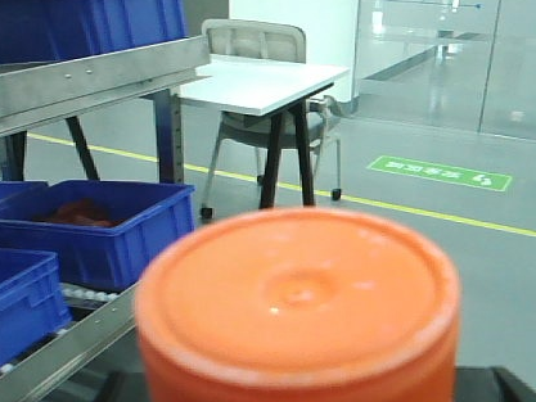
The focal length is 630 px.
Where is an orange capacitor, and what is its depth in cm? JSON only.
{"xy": [297, 376], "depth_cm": 7.1}
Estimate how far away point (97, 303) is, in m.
1.503
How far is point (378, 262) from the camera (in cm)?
8.9
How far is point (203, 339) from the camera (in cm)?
7.6
